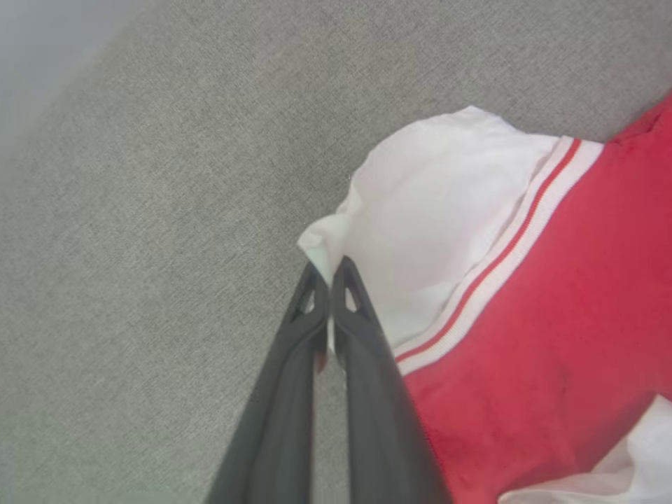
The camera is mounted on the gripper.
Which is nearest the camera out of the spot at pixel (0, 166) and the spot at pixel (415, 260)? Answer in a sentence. Pretty sure it's the spot at pixel (415, 260).
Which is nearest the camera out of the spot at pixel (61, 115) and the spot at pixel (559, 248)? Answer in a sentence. Pretty sure it's the spot at pixel (559, 248).
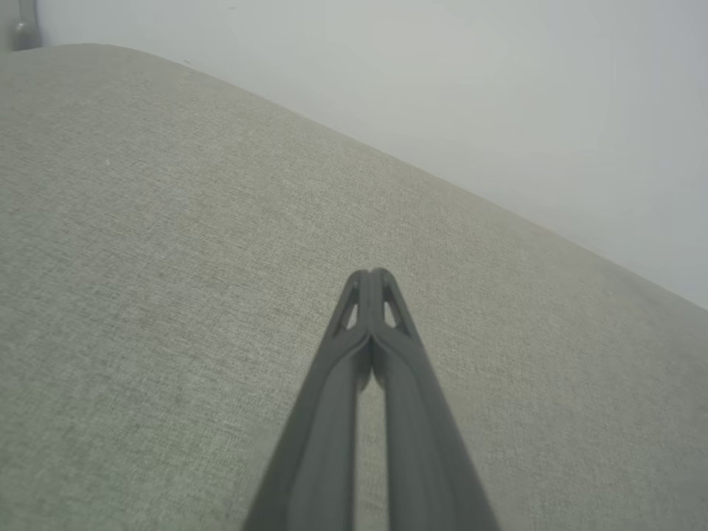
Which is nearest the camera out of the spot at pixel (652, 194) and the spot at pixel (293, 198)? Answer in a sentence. Pretty sure it's the spot at pixel (293, 198).
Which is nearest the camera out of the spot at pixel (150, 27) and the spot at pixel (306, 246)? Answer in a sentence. Pretty sure it's the spot at pixel (306, 246).
